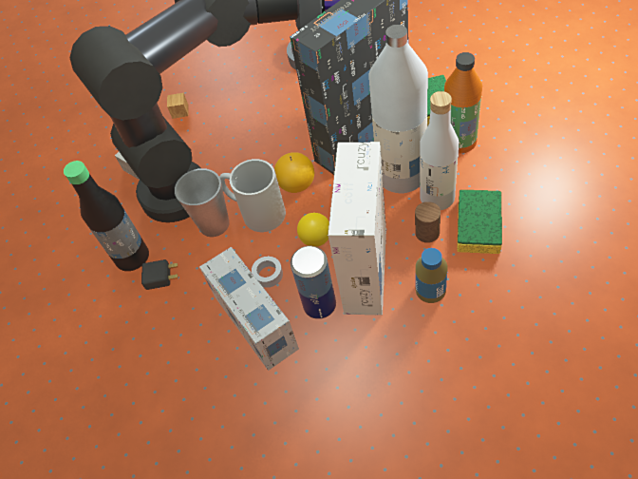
What's the range from the camera to the mug at (x=260, y=204)?
=> 42.9 inches
For this image, determine the depth of the cup at (x=200, y=191).
=> 45.0 inches
Using depth, how far is the box at (x=342, y=70) from the spot at (x=116, y=238)?
=> 17.3 inches
Would you say the spot at (x=449, y=91) is behind the can at (x=313, y=281), depth-wise, from the camera's view?
=> yes
How far away does the spot at (x=306, y=7) sit from the point where this was shot?
=> 45.8 inches
Camera-to-box at (x=342, y=70) range?
=> 40.9 inches
